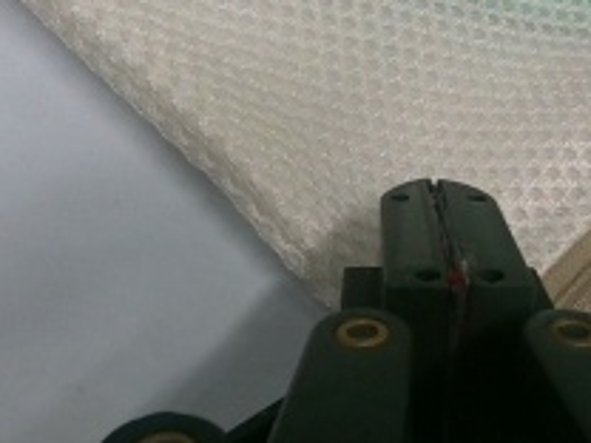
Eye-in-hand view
| more remote of the point at [376, 72] and the point at [424, 430] | point at [376, 72] |
| camera-to-point at [365, 97] distance (m) | 0.124 |
| range to the point at [80, 66] (m) | 0.124 |
| range to the point at [69, 188] (m) | 0.114 |
